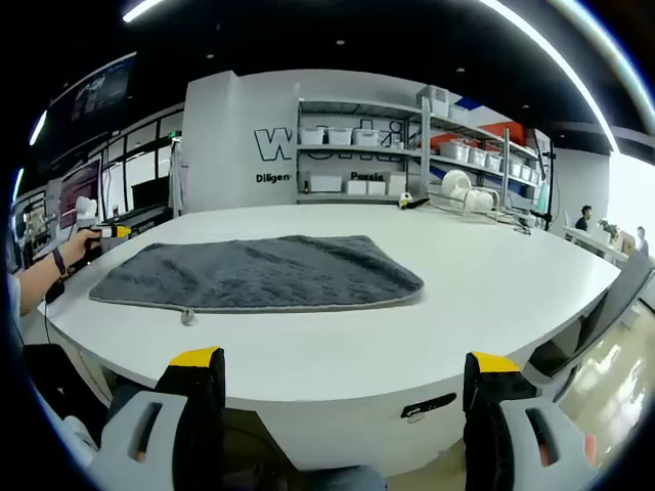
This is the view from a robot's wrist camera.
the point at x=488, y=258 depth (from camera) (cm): 48
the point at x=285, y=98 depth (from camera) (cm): 236
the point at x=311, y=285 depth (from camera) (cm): 34
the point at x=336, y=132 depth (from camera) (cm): 225
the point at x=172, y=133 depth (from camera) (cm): 255
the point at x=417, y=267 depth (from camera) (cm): 43
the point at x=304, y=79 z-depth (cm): 229
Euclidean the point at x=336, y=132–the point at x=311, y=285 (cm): 242
